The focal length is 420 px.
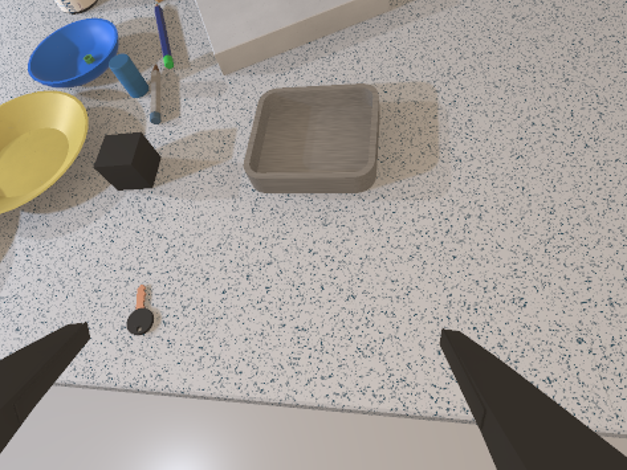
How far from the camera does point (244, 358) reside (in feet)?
0.91

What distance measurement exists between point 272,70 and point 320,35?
0.200 feet

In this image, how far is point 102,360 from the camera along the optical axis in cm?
29.4

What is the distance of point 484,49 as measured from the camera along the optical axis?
1.211ft

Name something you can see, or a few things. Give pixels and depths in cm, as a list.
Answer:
- cylinder (129, 76): 40.0 cm
- box (280, 13): 40.4 cm
- cube (127, 162): 33.4 cm
- tray (314, 139): 35.1 cm
- pencil (155, 95): 40.4 cm
- plate (25, 148): 41.0 cm

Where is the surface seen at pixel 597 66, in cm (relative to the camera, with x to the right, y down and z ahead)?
(23.2, -13.8, 33.8)

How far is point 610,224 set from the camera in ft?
0.90

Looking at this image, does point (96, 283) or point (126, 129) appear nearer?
point (96, 283)

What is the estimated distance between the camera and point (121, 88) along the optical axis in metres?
0.43

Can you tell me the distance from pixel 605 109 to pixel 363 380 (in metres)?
0.28

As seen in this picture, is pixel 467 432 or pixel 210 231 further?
pixel 467 432

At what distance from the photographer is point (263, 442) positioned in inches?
42.60

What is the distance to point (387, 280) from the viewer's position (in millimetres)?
284

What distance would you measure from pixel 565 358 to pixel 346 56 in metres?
0.31

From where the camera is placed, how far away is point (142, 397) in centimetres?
119.5

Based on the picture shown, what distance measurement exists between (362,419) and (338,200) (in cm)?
90.2

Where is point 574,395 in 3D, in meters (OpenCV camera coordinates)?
(0.147, 0.090, 0.233)
